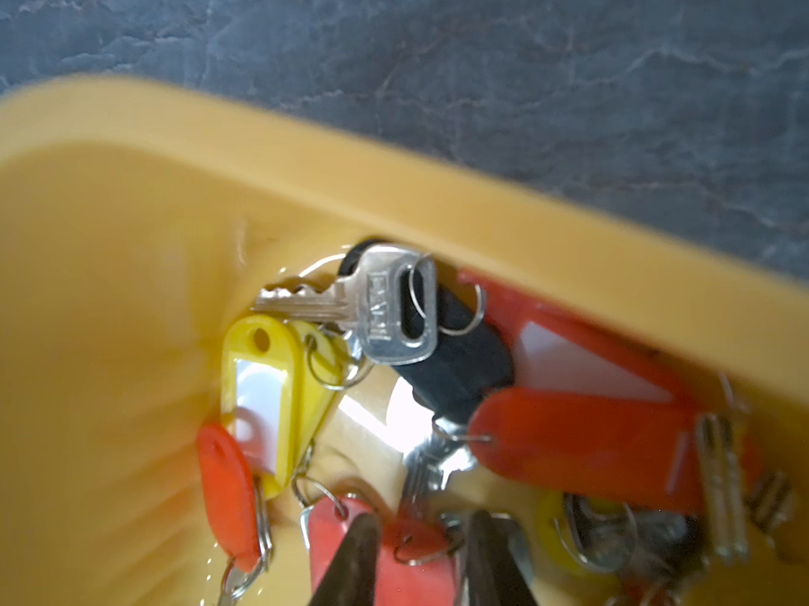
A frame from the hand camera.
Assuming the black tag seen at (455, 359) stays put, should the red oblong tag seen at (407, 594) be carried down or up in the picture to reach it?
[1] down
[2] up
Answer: 2
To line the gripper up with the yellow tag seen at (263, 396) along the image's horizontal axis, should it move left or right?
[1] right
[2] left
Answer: 2
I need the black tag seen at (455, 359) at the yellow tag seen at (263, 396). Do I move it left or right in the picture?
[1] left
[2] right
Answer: 1
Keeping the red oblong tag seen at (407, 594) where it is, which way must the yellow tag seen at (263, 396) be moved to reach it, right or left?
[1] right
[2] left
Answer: 1
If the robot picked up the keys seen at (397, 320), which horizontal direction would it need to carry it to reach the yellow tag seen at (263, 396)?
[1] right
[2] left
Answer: 2
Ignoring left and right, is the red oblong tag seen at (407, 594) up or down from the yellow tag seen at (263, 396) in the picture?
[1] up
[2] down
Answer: 2
